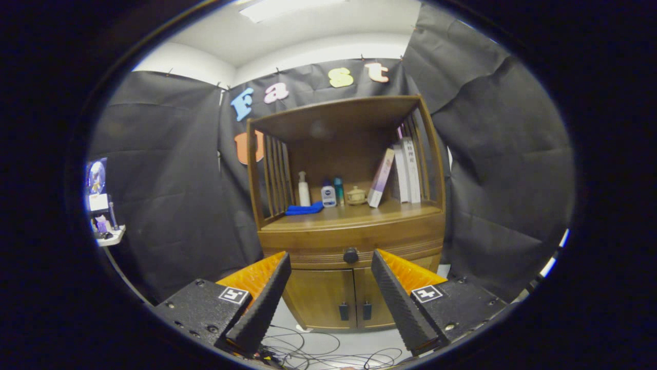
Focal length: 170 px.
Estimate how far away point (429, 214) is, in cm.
39.2
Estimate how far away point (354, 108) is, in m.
0.466
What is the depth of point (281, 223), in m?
0.511
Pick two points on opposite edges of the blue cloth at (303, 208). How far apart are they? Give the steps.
Actual size ≈ 15.0 cm
Endpoints: (286, 211), (322, 206)
Size in the image = √((322 - 286)² + (211 - 206)²) = 36 px
